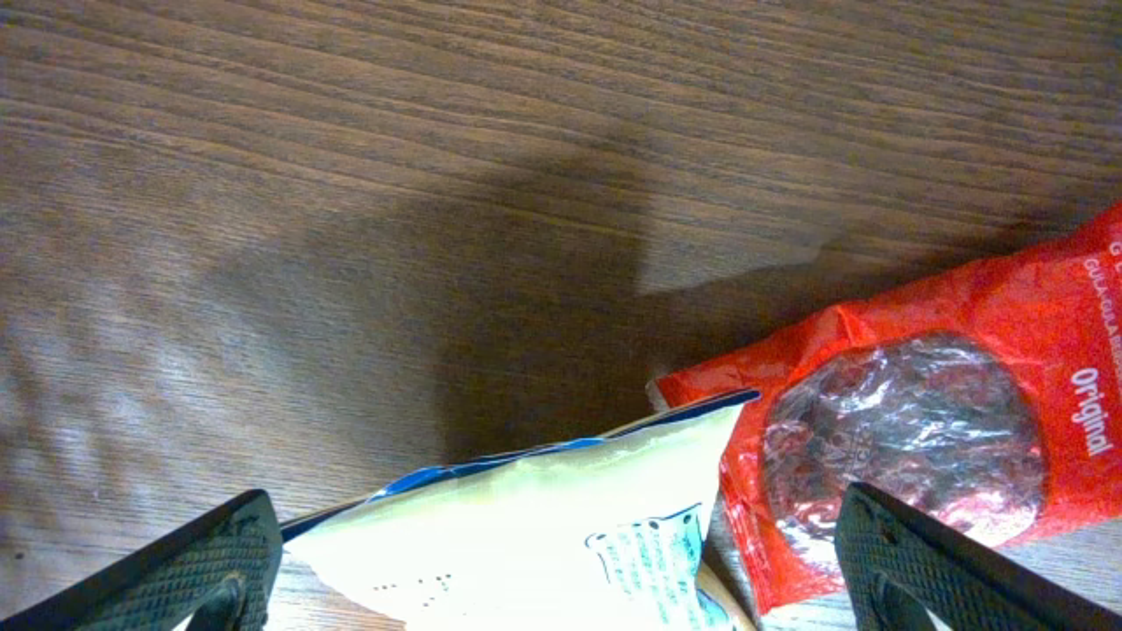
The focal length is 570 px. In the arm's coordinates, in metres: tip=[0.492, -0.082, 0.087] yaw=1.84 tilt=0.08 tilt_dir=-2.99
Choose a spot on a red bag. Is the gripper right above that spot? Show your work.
Red bag: at (940, 386)
Where the gripper would land: (558, 312)
Gap right in the picture: about 0.108 m
Gap up in the picture: about -0.010 m
Picture right, in the arm's axes = (cos(yaw), sin(yaw)) = (cos(1.84), sin(1.84)) = (-0.266, 0.964)
Picture up, in the arm's axes = (-sin(yaw), cos(yaw)) = (-0.964, -0.266)
Move = gap right * picture right + gap up * picture up = 0.108 * (-0.266, 0.964) + (-0.010) * (-0.964, -0.266) = (-0.019, 0.107) m
Goal = tip + move = (0.492, -0.082) + (-0.019, 0.107) = (0.473, 0.025) m
Distance to move = sqrt((-0.019)^2 + 0.107^2) = 0.109 m
Lined up (within 0.02 m)? 0.109 >= 0.02, so no
